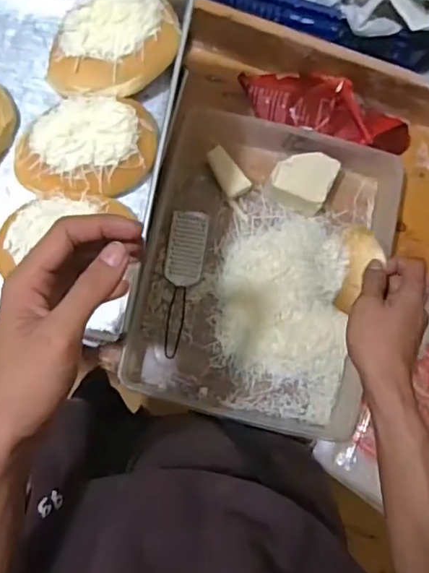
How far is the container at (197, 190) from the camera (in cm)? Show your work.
Edges: (303, 129), (231, 417)
True span ~ 37.6 cm
Apparent span = sqrt((303 - 231)**2 + (417 - 129)**2) = 297 px
Focal length ~ 560 px
Distance = focal length * true span / apparent span = 560 * 37.6 / 297 = 70.9 cm
